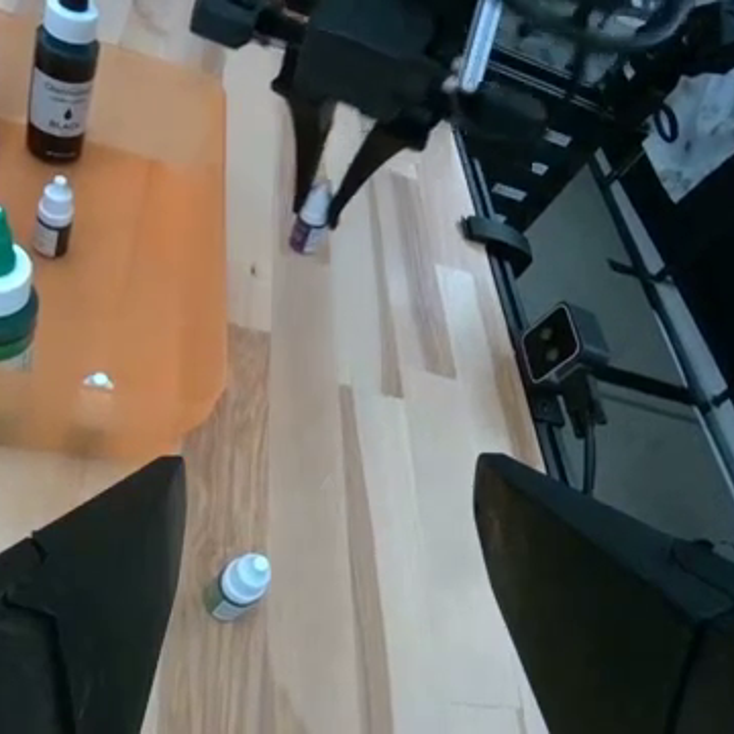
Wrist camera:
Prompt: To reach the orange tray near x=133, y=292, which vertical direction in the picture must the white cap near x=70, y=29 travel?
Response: down

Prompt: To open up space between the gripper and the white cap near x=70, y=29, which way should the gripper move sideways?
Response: right

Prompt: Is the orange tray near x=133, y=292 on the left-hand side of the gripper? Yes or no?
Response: yes

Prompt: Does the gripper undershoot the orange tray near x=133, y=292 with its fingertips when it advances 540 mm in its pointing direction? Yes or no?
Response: no

